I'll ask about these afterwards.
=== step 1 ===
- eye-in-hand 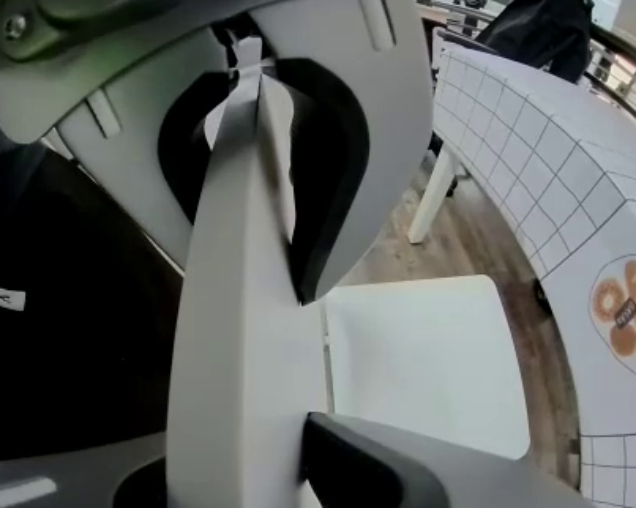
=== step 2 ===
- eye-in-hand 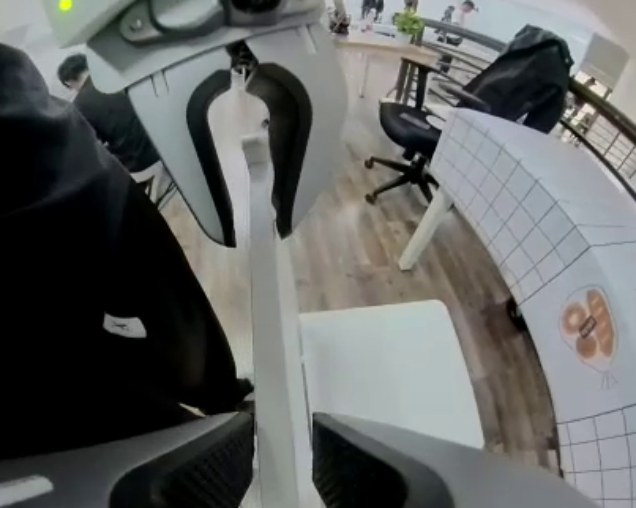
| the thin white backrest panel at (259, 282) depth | 12.5 cm. |
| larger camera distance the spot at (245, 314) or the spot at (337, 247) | The spot at (337, 247). |
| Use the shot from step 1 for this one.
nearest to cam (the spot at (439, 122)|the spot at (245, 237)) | The spot at (245, 237). |
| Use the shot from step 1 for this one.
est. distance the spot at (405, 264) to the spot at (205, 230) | 101.7 cm. |
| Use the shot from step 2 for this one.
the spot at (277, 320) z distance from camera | 11.9 cm. |
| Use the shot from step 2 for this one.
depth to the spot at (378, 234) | 131.0 cm. |
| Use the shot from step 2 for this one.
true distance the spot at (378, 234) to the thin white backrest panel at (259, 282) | 124.4 cm. |
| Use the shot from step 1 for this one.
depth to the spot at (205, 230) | 7.1 cm. |
